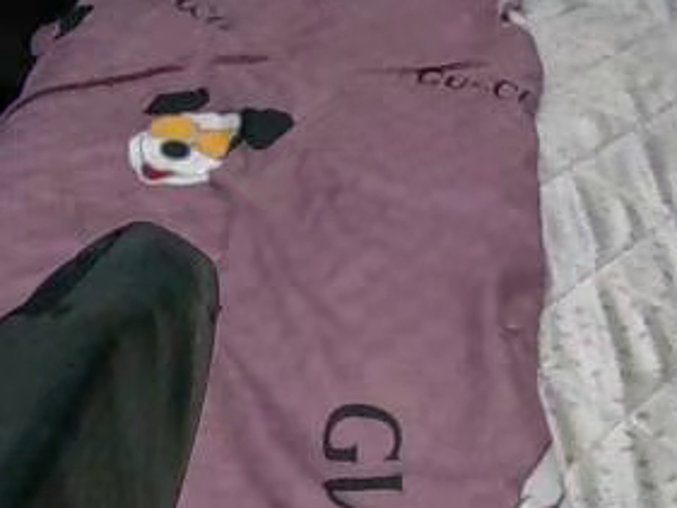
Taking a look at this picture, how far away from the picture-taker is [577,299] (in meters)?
0.655

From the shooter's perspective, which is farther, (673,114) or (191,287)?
(673,114)

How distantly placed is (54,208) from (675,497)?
47.9 cm

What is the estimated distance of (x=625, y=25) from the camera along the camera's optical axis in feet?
3.162

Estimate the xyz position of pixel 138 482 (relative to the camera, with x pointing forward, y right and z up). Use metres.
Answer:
(0.083, -0.016, -0.019)

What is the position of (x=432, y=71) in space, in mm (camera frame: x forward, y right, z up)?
(860, 82, 161)

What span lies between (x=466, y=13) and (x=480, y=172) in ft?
0.871

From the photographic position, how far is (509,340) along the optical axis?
58.6cm

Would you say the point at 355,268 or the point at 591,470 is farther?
the point at 355,268

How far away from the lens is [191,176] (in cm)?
76.8

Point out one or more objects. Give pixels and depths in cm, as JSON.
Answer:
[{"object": "mauve blanket", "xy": [338, 391], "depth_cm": 56.6}]

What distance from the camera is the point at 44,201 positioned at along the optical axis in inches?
29.68

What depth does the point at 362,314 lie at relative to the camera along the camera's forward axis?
61.7cm

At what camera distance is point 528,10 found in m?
0.999

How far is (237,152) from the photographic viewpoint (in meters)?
0.784

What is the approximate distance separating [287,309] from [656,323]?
24.0 cm

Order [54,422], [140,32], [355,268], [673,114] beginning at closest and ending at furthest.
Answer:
[54,422]
[355,268]
[673,114]
[140,32]

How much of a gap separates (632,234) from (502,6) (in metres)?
0.341
